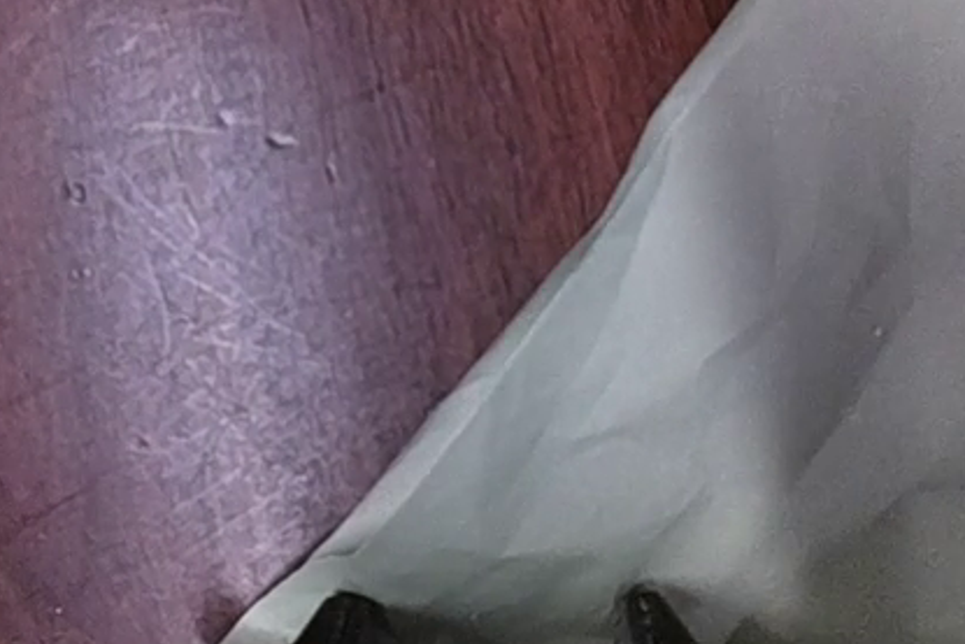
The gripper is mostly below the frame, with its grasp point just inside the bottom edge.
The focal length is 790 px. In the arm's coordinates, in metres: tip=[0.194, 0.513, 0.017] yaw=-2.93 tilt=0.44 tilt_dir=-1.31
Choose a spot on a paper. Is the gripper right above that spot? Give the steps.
Paper: pixel (856, 387)
Going straight down, the gripper lands at: (491, 631)
Error right in the image ≈ 0.047 m
Error up in the image ≈ 0.031 m
Image right, in the arm's axes = (cos(yaw), sin(yaw)) = (cos(-2.93), sin(-2.93)) = (-0.978, -0.210)
Image up, in the arm's axes = (-sin(yaw), cos(yaw)) = (0.210, -0.978)
Move = error right × image right + error up × image up = 0.047 × (-0.978, -0.210) + 0.031 × (0.210, -0.978) = (-0.039, -0.040) m
Target = tip + move = (0.194, 0.513) + (-0.039, -0.040) = (0.155, 0.473) m
Length of the move = √((-0.039)² + (-0.040)²) = 0.056 m
Lined up (within 0.02 m)? 0.056 ≥ 0.02, so no
